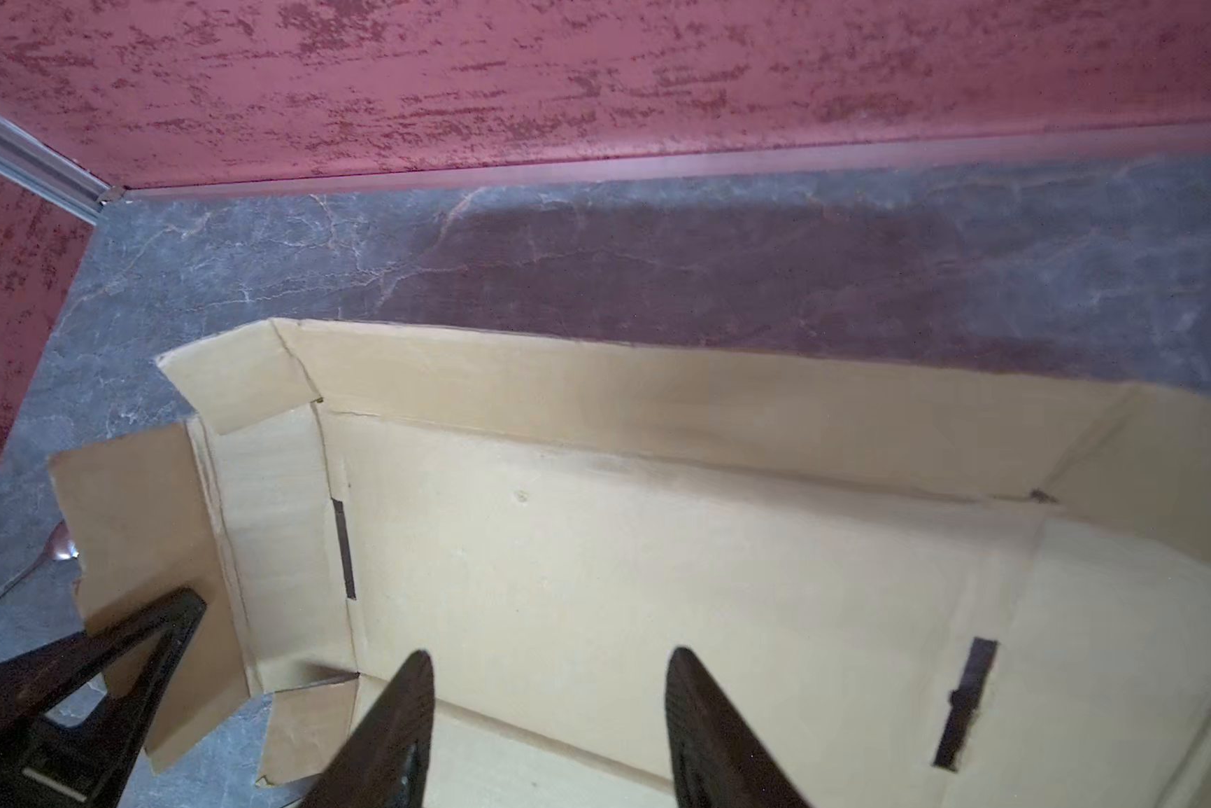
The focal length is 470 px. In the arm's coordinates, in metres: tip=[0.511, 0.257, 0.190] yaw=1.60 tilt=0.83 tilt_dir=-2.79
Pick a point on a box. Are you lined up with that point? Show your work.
Box: pixel (545, 509)
Going straight down, the gripper lands at: (631, 620)
Offset right in the image ≈ -0.033 m
Offset up in the image ≈ 0.043 m
Image right, in the arm's axes = (cos(yaw), sin(yaw)) = (cos(1.60), sin(1.60)) = (-0.029, 1.000)
Image up, in the arm's axes = (-sin(yaw), cos(yaw)) = (-1.000, -0.029)
Move = offset right · image right + offset up · image up = -0.033 · (-0.029, 1.000) + 0.043 · (-1.000, -0.029) = (-0.042, -0.034) m
Goal = tip + move = (0.511, 0.257) + (-0.042, -0.034) = (0.469, 0.223) m
Distance to move = √((-0.042)² + (-0.034)²) = 0.054 m
Lined up (within 0.02 m)? 0.054 ≥ 0.02, so no
